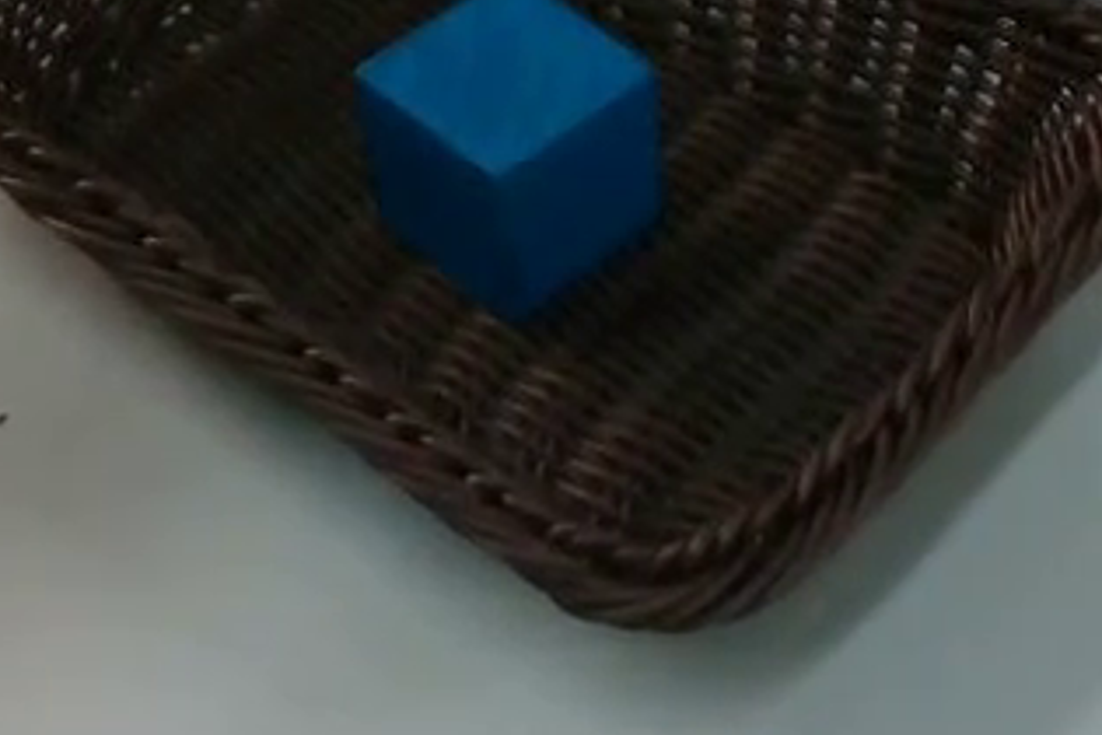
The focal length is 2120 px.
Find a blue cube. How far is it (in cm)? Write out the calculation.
Location: (509, 113)
Edges: (426, 21), (602, 261)
Span in the image = √((602 - 426)² + (261 - 21)²) = 298 px
Real span ≈ 6.9 cm
Depth = focal length · real span / span in the image = 2120 · 6.9 / 298 = 49.1 cm
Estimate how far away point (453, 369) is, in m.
0.489
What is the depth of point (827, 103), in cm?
52.6
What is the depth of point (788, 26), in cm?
52.6
